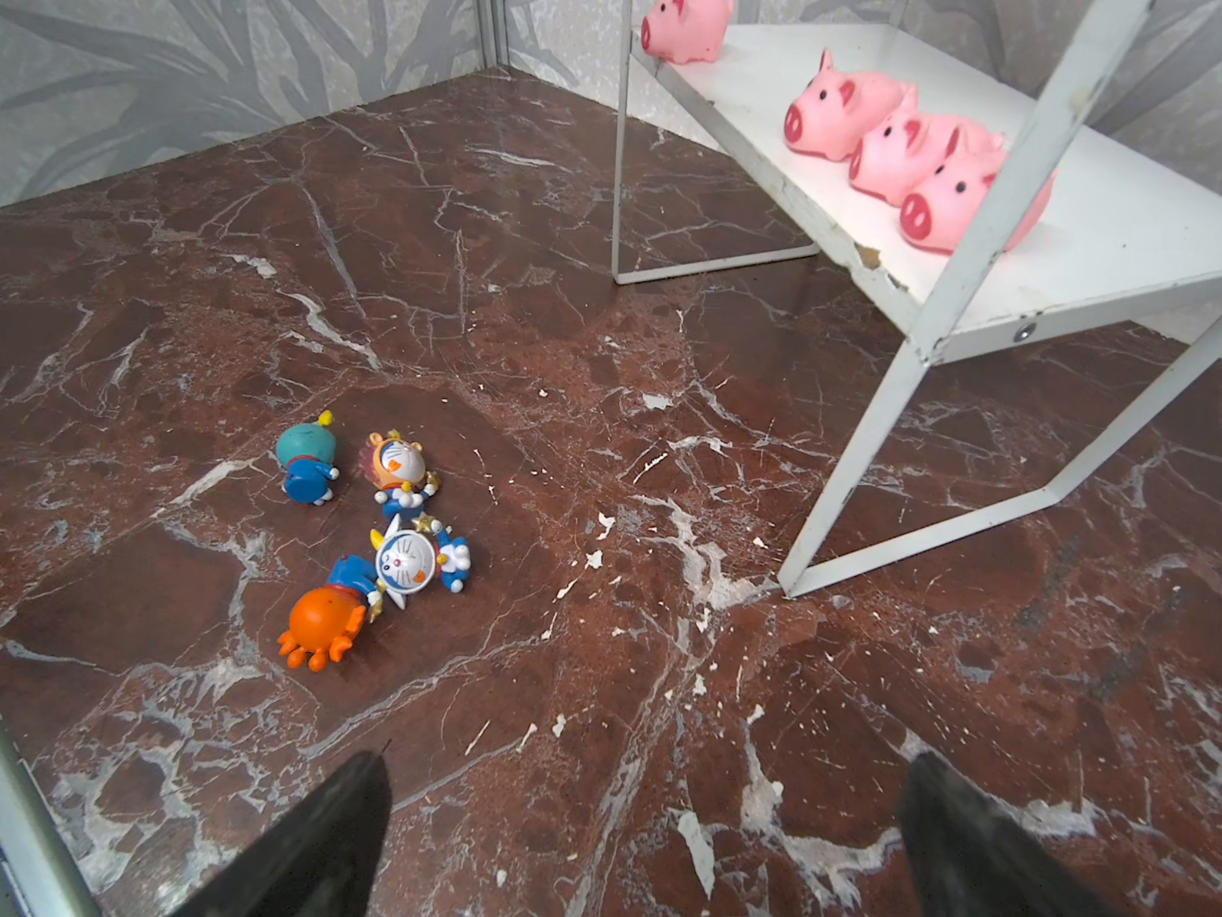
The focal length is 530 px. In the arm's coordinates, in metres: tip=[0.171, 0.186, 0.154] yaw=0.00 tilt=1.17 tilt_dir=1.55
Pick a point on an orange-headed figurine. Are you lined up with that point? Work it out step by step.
Orange-headed figurine: at (330, 612)
Spot straight below the gripper: (612, 871)
Gap right in the picture ~ -0.129 m
Gap up in the picture ~ 0.087 m
Picture right, in the arm's axes = (cos(yaw), sin(yaw)) = (cos(0.00), sin(0.00)) = (1.000, 0.000)
Picture up, in the arm's axes = (-sin(yaw), cos(yaw)) = (0.000, 1.000)
Move = gap right * picture right + gap up * picture up = -0.129 * (1.000, 0.000) + 0.087 * (0.000, 1.000) = (-0.129, 0.087) m
Goal = tip + move = (0.171, 0.186) + (-0.129, 0.087) = (0.042, 0.273) m
Length of the move = sqrt((-0.129)**2 + 0.087**2) = 0.156 m
Lined up (within 0.02 m)? 0.156 >= 0.02, so no
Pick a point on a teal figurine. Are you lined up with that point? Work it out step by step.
Teal figurine: at (309, 445)
Spot straight below the gripper: (612, 871)
Gap right in the picture ~ -0.172 m
Gap up in the picture ~ 0.179 m
Picture right, in the arm's axes = (cos(yaw), sin(yaw)) = (cos(0.00), sin(0.00)) = (1.000, 0.000)
Picture up, in the arm's axes = (-sin(yaw), cos(yaw)) = (0.000, 1.000)
Move = gap right * picture right + gap up * picture up = -0.172 * (1.000, 0.000) + 0.179 * (0.000, 1.000) = (-0.172, 0.179) m
Goal = tip + move = (0.171, 0.186) + (-0.172, 0.179) = (-0.001, 0.365) m
Length of the move = sqrt((-0.172)**2 + 0.179**2) = 0.248 m
Lined up (within 0.02 m)? 0.248 >= 0.02, so no
